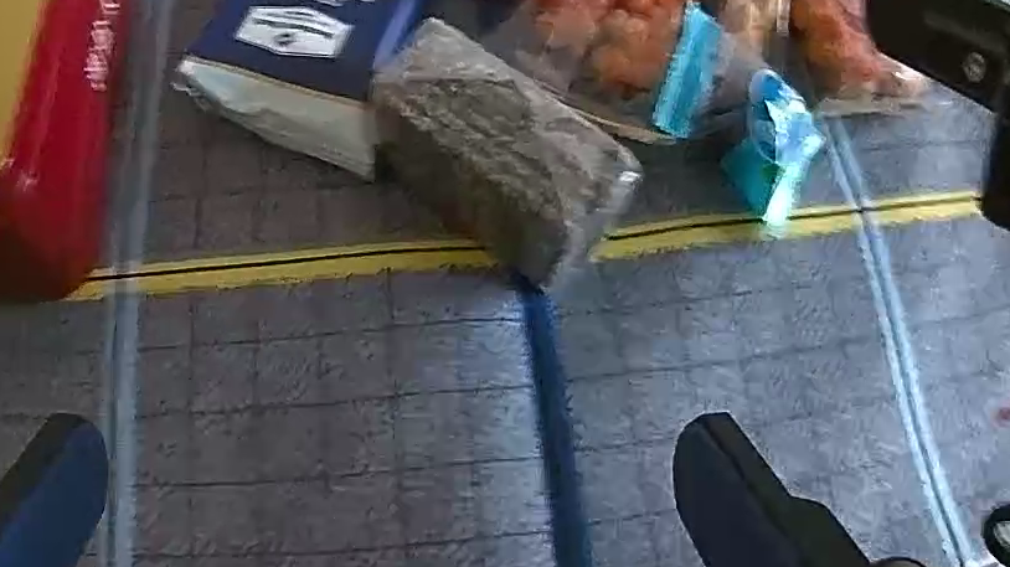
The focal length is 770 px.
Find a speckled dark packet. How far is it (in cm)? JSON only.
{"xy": [473, 137], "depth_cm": 16.6}
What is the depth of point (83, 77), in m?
0.185
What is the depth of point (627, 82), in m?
0.191
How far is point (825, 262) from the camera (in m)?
0.186
